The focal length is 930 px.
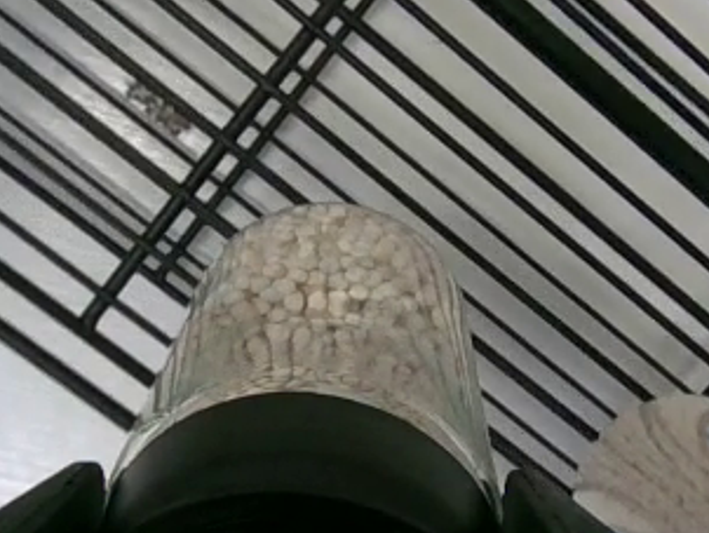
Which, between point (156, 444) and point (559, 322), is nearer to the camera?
point (156, 444)

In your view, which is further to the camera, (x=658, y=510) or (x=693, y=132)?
(x=693, y=132)

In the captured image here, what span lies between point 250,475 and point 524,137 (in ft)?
0.97

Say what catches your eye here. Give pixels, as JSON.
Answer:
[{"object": "black-capped clear shaker", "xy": [306, 353]}]

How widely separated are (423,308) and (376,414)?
0.05 meters

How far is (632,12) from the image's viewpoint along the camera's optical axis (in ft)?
1.25

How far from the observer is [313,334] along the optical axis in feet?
0.48

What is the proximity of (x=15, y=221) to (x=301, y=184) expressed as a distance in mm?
118

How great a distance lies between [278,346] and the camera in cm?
14.4

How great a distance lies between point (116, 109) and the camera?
376mm

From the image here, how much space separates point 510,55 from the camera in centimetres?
38.0

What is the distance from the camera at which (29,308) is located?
384 millimetres

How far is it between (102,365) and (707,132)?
269mm

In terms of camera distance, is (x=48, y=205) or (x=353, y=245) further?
(x=48, y=205)

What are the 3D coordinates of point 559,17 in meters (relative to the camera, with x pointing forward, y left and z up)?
(0.379, -0.081, 0.098)

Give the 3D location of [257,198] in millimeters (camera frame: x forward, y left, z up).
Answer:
(381, 40, 27)

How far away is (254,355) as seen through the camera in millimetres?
142

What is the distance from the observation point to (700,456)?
210mm
